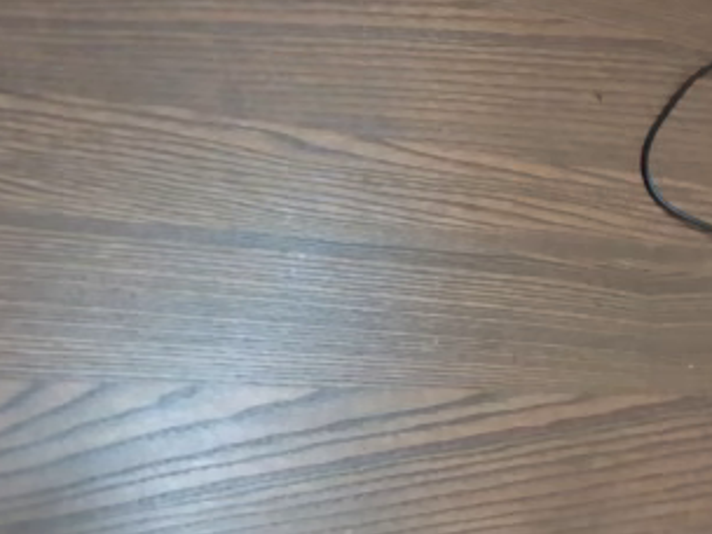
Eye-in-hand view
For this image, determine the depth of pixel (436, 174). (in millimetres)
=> Its depth is about 505 mm.
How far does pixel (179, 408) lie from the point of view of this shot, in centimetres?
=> 40.8 cm.
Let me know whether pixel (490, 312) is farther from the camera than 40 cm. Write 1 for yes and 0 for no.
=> 1
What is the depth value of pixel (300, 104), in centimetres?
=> Close to 48.8 cm.
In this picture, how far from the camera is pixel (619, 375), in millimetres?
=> Approximately 506 mm.
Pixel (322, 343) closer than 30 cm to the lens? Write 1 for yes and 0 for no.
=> 0
